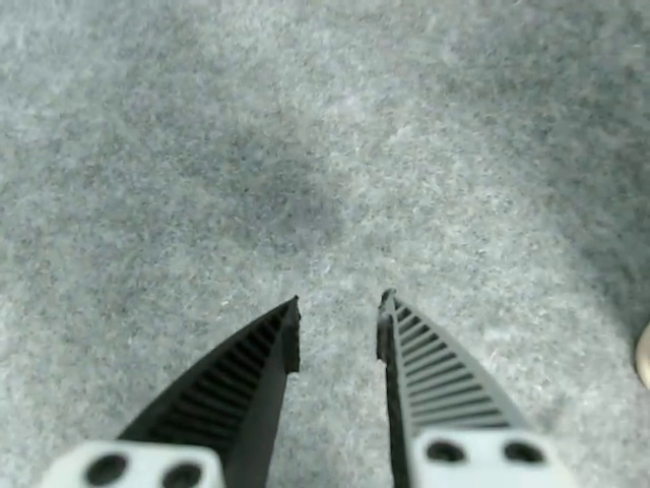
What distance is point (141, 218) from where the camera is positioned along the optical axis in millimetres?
177

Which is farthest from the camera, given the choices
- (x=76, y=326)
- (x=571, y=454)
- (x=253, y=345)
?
(x=76, y=326)

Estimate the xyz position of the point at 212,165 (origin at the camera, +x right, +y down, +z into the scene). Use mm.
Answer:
(-43, -30, 175)

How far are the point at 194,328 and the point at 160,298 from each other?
0.058ft

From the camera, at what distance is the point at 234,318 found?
0.566 ft

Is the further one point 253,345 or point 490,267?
point 490,267

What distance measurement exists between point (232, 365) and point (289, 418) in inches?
3.06

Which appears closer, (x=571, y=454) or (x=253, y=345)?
(x=253, y=345)

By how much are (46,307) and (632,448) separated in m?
0.220

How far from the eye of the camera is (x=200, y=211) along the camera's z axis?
0.175 m

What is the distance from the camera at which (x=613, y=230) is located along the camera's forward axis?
0.159 meters

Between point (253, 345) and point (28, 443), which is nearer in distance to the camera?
point (253, 345)

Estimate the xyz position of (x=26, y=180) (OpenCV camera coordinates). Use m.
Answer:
(-0.118, -0.025, 0.182)

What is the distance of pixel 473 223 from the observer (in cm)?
16.4

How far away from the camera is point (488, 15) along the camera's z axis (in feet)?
0.542

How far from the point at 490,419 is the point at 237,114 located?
13.9cm

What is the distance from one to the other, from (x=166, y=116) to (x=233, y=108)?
0.027 m

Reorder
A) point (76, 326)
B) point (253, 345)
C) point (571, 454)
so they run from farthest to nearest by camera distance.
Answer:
point (76, 326)
point (571, 454)
point (253, 345)

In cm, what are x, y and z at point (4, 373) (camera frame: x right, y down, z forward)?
(-12.7, 5.1, 18.1)

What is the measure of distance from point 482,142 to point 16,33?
0.620 ft

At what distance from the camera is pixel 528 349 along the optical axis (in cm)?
16.1

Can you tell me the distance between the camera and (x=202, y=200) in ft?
0.574

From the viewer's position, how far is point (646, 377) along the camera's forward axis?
15.4cm
